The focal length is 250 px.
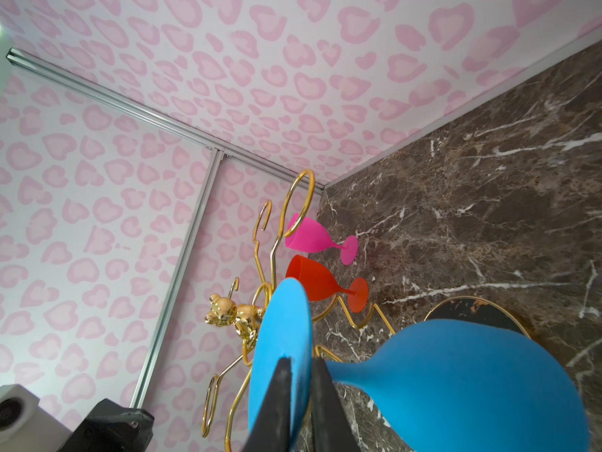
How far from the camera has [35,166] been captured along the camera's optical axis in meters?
0.68

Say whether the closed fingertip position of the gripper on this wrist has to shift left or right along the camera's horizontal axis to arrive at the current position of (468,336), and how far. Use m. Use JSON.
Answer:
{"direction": "right", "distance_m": 0.099}

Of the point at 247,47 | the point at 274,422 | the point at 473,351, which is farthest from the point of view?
the point at 247,47

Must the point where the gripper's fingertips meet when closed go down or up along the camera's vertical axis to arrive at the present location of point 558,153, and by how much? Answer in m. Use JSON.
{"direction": "up", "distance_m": 0.133}

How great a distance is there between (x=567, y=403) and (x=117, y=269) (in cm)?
90.1

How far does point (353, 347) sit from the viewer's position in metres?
0.54

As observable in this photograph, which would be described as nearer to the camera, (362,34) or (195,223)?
(362,34)

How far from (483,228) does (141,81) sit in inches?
33.06

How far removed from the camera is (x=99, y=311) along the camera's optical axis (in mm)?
703

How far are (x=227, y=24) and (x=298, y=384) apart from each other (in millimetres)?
561

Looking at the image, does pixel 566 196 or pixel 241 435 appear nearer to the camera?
pixel 566 196

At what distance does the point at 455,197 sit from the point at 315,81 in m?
0.34

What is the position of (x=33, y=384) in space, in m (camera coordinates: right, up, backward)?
(-0.684, -0.378, -0.637)

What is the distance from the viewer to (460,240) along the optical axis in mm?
391

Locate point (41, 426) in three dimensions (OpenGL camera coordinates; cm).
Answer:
(-24.0, -17.3, -23.1)

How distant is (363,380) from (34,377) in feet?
3.04

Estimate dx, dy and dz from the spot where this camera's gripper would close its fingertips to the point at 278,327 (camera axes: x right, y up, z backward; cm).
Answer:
(-1.1, 0.3, -3.4)

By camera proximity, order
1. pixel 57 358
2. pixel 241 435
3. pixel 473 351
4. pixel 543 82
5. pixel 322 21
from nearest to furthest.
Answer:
pixel 473 351, pixel 543 82, pixel 322 21, pixel 57 358, pixel 241 435

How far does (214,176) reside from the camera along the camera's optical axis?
0.83 metres

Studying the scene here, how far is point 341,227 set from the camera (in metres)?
0.73

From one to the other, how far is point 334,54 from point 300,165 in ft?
1.42

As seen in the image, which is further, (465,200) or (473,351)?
(465,200)

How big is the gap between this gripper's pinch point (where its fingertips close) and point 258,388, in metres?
0.05

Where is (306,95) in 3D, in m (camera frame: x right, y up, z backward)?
(0.012, 0.274, -0.572)

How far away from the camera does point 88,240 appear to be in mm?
708

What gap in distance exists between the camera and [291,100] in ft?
1.95

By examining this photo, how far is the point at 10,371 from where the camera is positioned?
0.62 metres
